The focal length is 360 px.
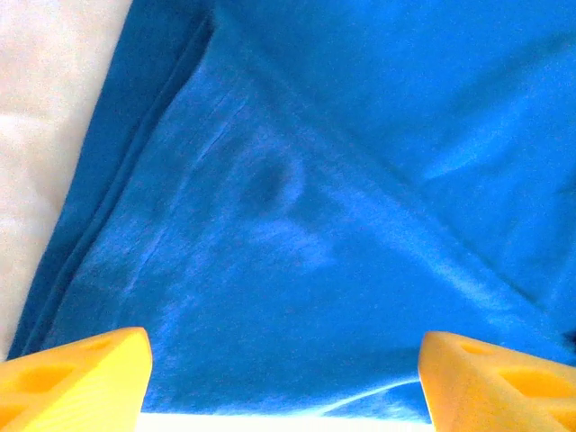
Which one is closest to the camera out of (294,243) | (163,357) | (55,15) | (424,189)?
(55,15)

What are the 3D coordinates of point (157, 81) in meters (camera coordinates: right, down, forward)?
(-0.040, -0.045, 0.114)

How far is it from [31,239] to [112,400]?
0.06 m

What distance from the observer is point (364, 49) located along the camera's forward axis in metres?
0.15

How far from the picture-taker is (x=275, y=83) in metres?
0.13

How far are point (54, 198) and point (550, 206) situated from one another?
1.002 ft

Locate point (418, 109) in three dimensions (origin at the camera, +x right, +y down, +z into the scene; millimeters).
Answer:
(67, -54, 172)

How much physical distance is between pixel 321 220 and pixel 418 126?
0.07 meters

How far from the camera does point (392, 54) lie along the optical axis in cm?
16.0

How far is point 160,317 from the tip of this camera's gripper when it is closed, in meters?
0.05

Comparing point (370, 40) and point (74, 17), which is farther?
point (370, 40)

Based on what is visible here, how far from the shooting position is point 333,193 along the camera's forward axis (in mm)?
155

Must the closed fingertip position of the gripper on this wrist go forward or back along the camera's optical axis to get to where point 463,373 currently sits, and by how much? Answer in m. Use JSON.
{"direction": "back", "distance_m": 0.020}

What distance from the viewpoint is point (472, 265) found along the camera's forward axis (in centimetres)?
21.3

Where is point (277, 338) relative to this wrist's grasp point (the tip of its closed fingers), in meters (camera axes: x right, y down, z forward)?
(-0.003, 0.016, 0.056)

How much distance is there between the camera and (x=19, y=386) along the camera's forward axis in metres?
0.07

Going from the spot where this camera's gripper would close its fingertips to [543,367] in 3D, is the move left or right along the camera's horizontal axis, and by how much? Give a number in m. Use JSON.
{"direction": "right", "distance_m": 0.052}

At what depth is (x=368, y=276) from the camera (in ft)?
0.56

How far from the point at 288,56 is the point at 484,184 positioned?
0.14 metres

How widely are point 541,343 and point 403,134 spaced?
233 millimetres

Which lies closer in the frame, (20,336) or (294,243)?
(20,336)

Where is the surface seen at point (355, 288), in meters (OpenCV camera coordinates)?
(0.035, 0.033, 0.168)

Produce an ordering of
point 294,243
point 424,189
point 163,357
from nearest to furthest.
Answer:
point 163,357 → point 294,243 → point 424,189

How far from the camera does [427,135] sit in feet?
0.58

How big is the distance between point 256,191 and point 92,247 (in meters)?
0.06

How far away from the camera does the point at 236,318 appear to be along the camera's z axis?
0.14 m

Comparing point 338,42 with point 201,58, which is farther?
point 338,42
